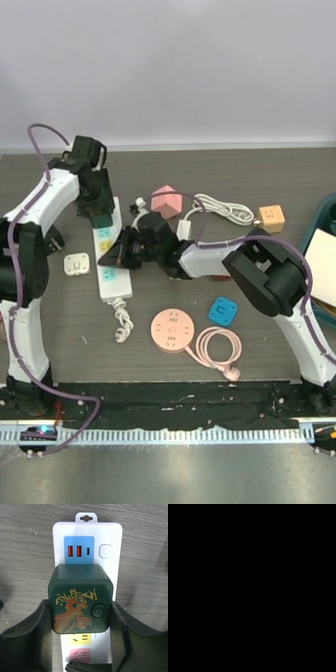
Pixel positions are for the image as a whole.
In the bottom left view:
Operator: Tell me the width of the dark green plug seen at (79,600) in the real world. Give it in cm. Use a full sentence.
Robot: Measured across, the dark green plug seen at (79,600) comes to 5.4cm.
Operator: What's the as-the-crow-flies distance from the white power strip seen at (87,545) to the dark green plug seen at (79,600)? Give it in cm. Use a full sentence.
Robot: Between the white power strip seen at (87,545) and the dark green plug seen at (79,600), the distance is 7.0cm.
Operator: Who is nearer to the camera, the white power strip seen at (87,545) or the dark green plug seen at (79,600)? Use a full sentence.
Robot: From the camera's viewpoint, the closer of the white power strip seen at (87,545) and the dark green plug seen at (79,600) is the dark green plug.
